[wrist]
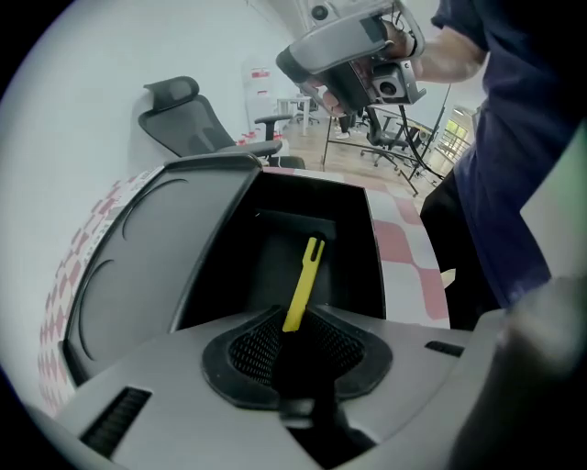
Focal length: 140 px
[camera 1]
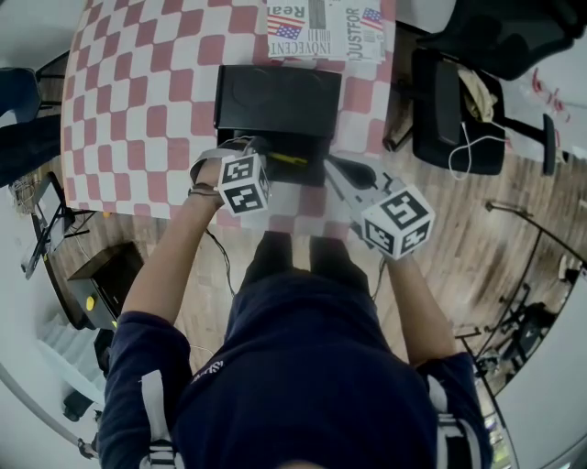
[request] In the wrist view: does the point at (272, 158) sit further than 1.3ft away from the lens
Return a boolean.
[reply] true
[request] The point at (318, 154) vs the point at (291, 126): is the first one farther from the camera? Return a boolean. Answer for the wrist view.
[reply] false
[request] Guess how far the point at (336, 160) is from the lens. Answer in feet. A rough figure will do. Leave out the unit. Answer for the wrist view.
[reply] 6
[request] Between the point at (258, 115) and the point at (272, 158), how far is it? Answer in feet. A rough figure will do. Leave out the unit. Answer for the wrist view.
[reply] 3
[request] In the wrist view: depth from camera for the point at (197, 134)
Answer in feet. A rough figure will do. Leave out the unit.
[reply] 2
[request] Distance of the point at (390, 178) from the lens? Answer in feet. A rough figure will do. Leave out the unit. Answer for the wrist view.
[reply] 5
